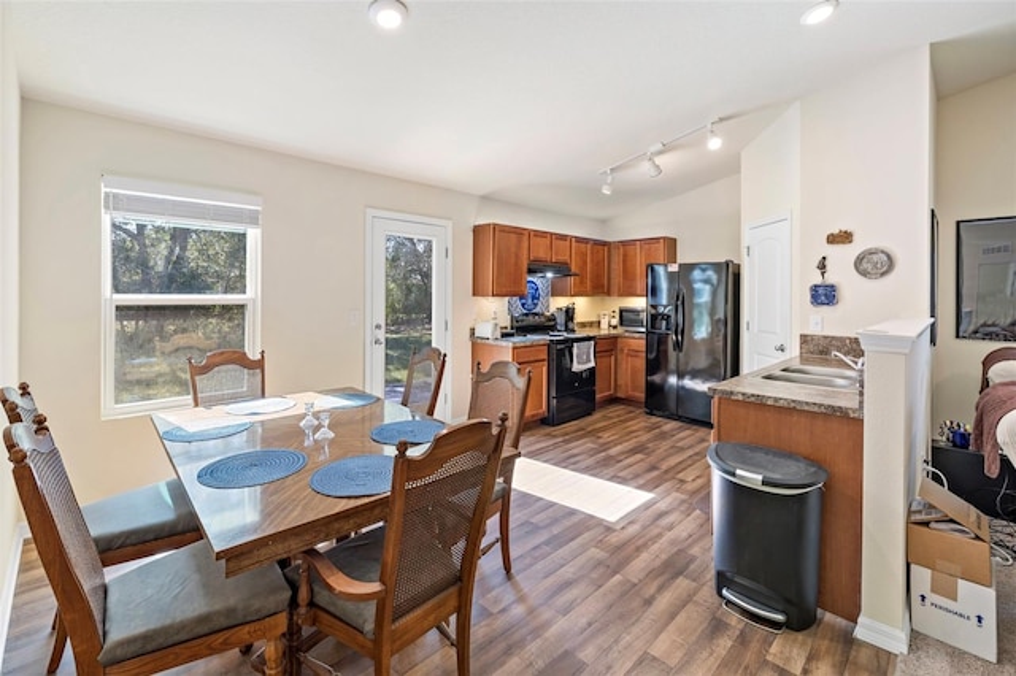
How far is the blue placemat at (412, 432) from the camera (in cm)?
210.0
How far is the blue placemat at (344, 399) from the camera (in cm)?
269.1
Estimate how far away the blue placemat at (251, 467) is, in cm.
164.4
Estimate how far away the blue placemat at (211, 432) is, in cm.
201.4
